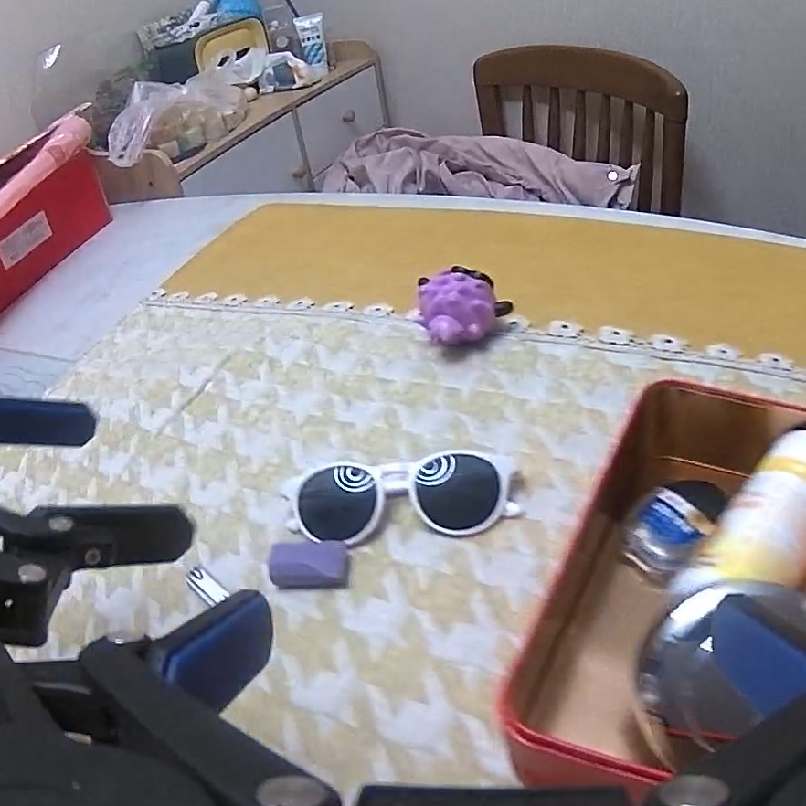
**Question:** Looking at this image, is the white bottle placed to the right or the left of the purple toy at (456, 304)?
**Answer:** right

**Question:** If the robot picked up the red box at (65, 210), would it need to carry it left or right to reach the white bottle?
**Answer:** right

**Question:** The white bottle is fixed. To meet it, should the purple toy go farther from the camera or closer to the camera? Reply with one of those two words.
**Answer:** closer

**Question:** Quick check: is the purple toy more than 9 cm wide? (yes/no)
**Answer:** no

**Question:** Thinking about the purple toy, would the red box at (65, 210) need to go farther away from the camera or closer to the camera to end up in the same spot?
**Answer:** closer

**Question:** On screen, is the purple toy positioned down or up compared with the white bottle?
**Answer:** up

